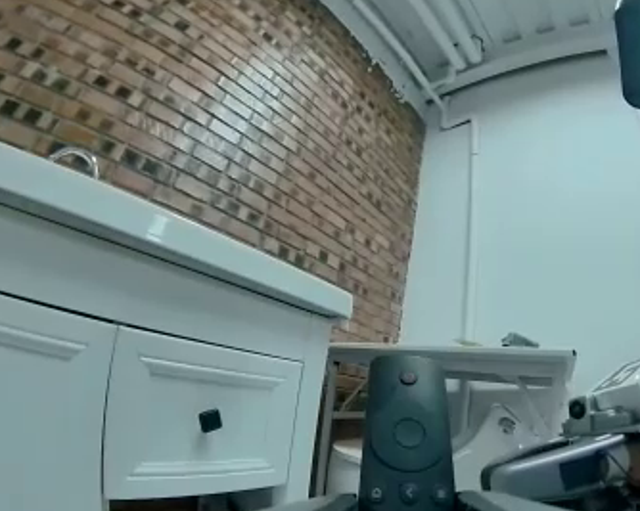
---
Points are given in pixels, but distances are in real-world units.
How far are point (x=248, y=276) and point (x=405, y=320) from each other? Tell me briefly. The estimated distance from point (x=405, y=320) to point (x=248, y=276) is 112.1 cm.
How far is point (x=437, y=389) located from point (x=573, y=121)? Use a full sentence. The real-world distance between point (x=437, y=389) and point (x=573, y=121) is approximately 175.3 cm.
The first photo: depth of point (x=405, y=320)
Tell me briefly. The camera sees point (x=405, y=320) at a depth of 138.1 cm.
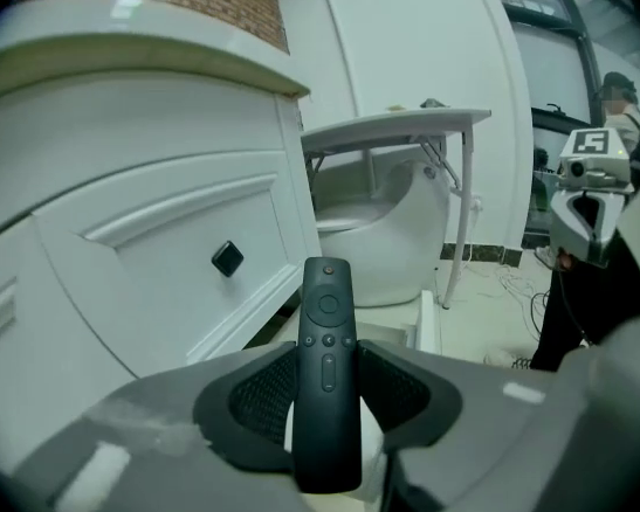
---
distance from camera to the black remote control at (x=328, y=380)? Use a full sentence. In this image, the depth of the black remote control at (x=328, y=380) is roughly 10.1 cm.
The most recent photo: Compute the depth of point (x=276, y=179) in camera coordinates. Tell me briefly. Point (x=276, y=179) lies at roughly 23.6 cm from the camera.
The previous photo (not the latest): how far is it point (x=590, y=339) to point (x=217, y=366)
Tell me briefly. The Euclidean distance from point (x=590, y=339) to point (x=217, y=366) measures 112.1 cm.
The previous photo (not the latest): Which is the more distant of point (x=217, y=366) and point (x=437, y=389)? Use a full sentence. As for point (x=217, y=366) and point (x=437, y=389), the farther away is point (x=217, y=366).
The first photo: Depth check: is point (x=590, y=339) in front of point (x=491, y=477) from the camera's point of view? No.
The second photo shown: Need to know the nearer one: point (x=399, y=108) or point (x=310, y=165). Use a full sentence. Comparing how far point (x=399, y=108) and point (x=310, y=165) are from the camera, the nearer is point (x=399, y=108).
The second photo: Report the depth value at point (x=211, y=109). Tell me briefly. The camera's distance to point (x=211, y=109) comes out to 13.3 cm.
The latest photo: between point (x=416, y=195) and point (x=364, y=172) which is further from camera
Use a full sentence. Seen from the camera, of point (x=416, y=195) and point (x=364, y=172) the further one is point (x=364, y=172).
